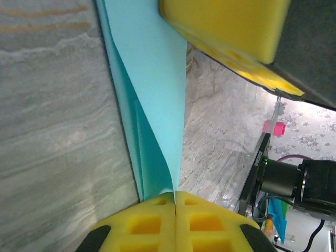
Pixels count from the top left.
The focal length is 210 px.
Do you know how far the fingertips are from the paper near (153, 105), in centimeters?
~4.7 cm.
